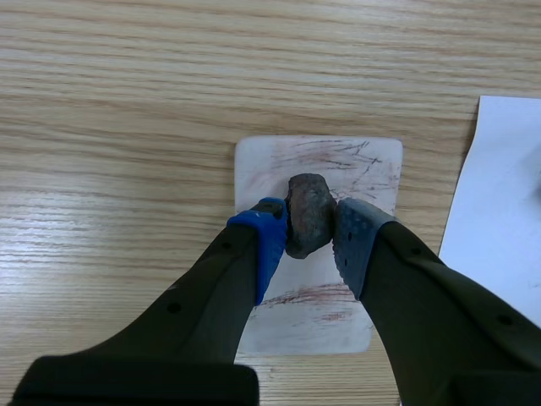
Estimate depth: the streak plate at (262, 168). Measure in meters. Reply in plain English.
In this image, the depth of the streak plate at (262, 168) is roughly 0.121 meters.

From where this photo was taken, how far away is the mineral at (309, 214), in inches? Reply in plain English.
The mineral at (309, 214) sits 5.2 inches from the camera.

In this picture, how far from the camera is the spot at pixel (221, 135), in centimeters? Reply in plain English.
In camera coordinates, the spot at pixel (221, 135) has a depth of 12.1 centimeters.

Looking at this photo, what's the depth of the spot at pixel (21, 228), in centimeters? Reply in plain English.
Along the camera's viewing axis, the spot at pixel (21, 228) is 12.9 centimeters out.

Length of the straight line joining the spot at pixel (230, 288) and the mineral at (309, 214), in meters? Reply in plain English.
A straight line from the spot at pixel (230, 288) to the mineral at (309, 214) would be 0.052 meters long.

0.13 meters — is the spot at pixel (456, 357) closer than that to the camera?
Yep.

